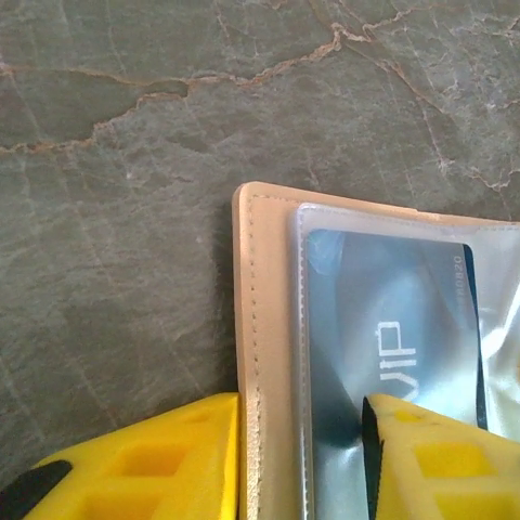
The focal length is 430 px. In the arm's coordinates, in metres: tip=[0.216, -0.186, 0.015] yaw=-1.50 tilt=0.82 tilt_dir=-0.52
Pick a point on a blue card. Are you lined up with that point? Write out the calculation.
Blue card: pixel (394, 325)
Going straight down, the gripper lands at: (307, 418)
Error right in the picture: about 0.021 m
Error up in the picture: about 0.021 m
Picture right, in the arm's axes = (cos(yaw), sin(yaw)) = (cos(-1.50), sin(-1.50)) = (0.071, -0.997)
Picture up, in the arm's axes = (-sin(yaw), cos(yaw)) = (0.997, 0.071)
Move = error right * picture right + error up * picture up = 0.021 * (0.071, -0.997) + 0.021 * (0.997, 0.071) = (0.022, -0.019) m
Target = tip + move = (0.216, -0.186) + (0.022, -0.019) = (0.238, -0.205) m
Length of the move = sqrt(0.022^2 + (-0.019)^2) = 0.029 m
Lined up (within 0.02 m)? 0.029 >= 0.02, so no
